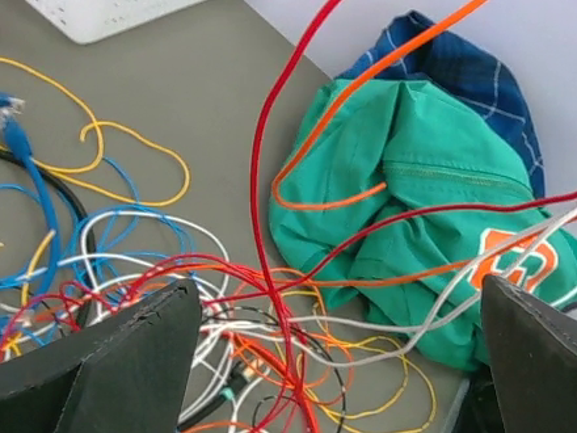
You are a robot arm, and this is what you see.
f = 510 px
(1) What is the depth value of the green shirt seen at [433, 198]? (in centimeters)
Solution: 43.2 centimeters
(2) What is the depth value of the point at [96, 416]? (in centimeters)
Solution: 8.9 centimeters
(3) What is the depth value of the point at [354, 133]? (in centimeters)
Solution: 46.1 centimeters
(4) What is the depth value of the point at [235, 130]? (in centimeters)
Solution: 53.4 centimeters
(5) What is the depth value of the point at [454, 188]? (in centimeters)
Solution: 43.6 centimeters
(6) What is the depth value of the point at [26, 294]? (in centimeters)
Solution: 35.5 centimeters
